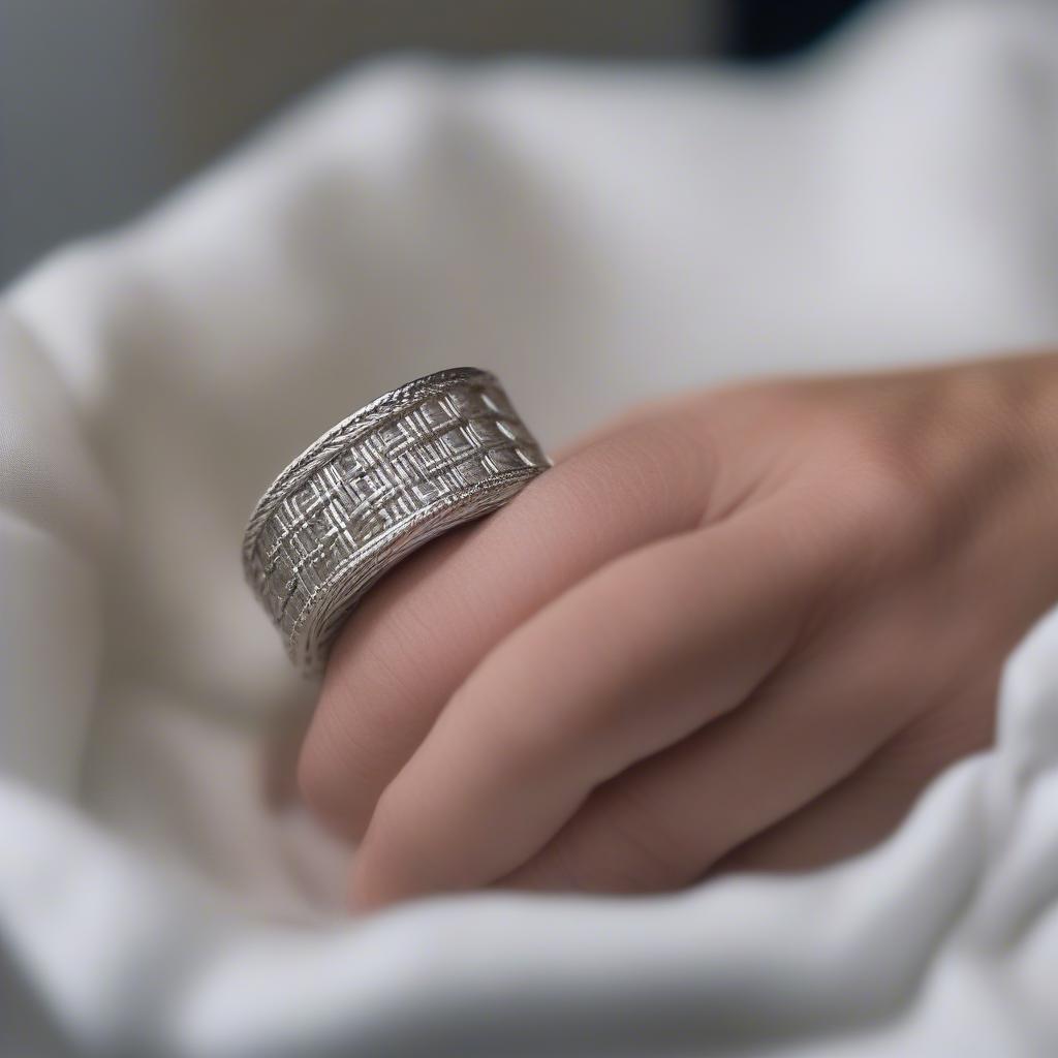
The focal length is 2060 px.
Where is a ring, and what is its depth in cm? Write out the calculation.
Location: (380, 498)
Edge pixels: (259, 600), (504, 393)
Size in the image = √((504 − 259)² + (600 − 393)²) = 321 px
Real size ≈ 2.2 cm
Depth = focal length × real size ÷ size in the image = 2060 × 2.2 ÷ 321 = 14.1 cm
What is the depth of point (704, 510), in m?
0.141
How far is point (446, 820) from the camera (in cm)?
12.6
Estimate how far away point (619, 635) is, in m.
0.123
